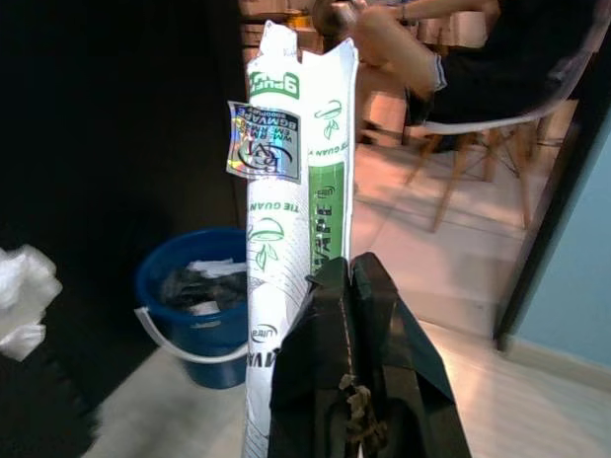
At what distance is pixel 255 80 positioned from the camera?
0.126 metres

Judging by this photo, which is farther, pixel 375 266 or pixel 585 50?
pixel 585 50

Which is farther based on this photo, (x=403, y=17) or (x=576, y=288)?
(x=403, y=17)

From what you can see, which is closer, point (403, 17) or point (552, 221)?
point (552, 221)

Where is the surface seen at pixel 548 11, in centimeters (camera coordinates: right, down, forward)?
(60.5, -54.2, 98.0)

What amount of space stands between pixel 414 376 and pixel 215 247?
0.939 m

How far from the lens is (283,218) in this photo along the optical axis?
118mm

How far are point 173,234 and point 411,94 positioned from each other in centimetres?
83.6

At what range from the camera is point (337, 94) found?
0.428 feet

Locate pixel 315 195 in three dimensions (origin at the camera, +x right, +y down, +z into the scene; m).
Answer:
(0.003, -0.011, 0.128)

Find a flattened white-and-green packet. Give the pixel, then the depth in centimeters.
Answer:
[288, 239], 11.7 centimeters

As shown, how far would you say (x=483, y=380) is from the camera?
3.061 feet

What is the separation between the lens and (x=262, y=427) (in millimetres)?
94

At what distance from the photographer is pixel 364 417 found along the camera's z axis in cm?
6.5

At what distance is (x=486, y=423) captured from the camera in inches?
33.54

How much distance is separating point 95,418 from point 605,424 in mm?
1070

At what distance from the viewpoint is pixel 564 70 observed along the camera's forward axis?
1064mm

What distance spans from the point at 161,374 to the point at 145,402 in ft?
0.222
